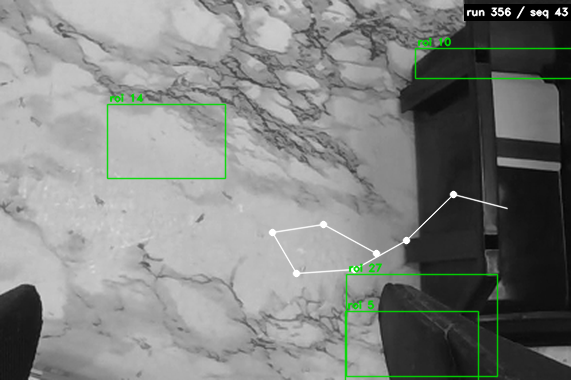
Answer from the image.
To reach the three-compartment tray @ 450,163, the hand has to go right.
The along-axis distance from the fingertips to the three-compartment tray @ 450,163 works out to 13.5 cm.
